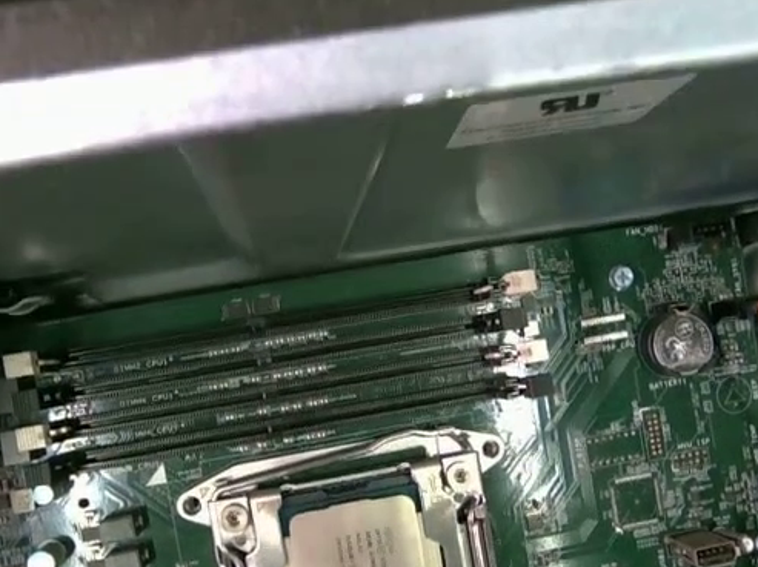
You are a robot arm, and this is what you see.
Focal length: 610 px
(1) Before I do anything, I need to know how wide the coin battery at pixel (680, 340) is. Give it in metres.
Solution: 0.024 m
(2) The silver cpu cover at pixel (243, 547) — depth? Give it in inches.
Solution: 7.2 in
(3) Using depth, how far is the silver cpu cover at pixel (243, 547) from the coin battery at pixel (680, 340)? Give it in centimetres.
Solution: 15.1 cm
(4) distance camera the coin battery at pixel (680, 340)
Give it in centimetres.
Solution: 19.2 cm
